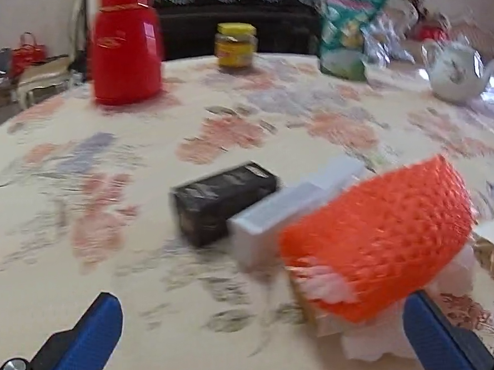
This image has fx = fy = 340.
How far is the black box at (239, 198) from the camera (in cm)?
28.1
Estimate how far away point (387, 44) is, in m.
2.783
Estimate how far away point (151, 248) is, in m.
0.263
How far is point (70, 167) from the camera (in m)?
0.360
